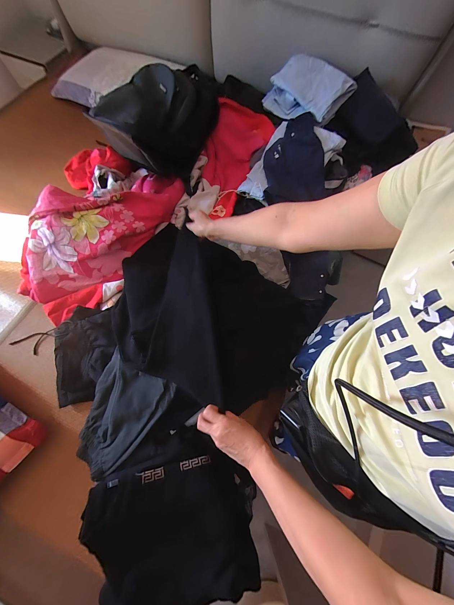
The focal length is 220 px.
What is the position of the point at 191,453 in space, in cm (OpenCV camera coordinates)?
(-9.0, 37.8, 54.7)

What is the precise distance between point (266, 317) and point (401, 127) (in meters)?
0.858

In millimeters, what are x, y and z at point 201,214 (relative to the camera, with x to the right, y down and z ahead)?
(-64, -219, 547)

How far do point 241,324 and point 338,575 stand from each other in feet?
1.575

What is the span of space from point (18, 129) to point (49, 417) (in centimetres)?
134.4

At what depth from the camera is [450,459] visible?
0.577ft

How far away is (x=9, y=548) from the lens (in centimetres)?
54.2

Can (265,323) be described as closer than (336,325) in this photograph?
No

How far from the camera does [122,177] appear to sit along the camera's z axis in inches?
34.14

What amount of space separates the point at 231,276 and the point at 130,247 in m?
0.345

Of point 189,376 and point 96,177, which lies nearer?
point 189,376

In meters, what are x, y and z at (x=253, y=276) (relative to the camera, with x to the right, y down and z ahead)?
(0.083, -0.082, 0.674)

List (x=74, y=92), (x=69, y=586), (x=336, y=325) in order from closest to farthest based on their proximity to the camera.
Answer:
(x=336, y=325) < (x=69, y=586) < (x=74, y=92)

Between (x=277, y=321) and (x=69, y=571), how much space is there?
80.2 cm

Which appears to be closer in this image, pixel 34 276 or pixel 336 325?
pixel 336 325

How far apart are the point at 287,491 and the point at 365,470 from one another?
0.364 feet

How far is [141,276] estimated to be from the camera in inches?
27.72

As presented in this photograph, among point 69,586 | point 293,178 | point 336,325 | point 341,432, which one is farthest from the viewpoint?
point 293,178

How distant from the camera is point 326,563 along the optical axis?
0.216 m

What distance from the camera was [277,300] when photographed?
0.691m

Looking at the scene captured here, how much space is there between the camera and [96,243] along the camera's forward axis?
2.141 feet

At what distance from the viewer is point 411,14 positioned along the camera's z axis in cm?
74.2

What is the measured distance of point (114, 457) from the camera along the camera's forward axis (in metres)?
0.536
